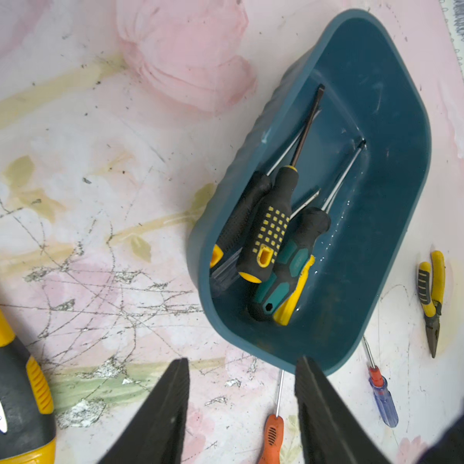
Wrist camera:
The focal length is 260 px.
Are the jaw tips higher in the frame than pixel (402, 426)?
Yes
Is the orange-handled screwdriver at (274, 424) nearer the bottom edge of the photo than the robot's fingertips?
Yes
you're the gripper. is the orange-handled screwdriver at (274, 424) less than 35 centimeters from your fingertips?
Yes
